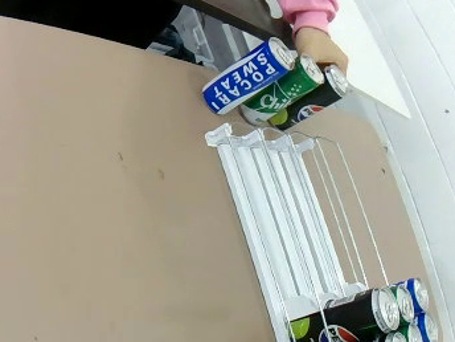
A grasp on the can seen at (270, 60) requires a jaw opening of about 0.05 m.
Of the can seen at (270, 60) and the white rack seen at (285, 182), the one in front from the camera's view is the can.
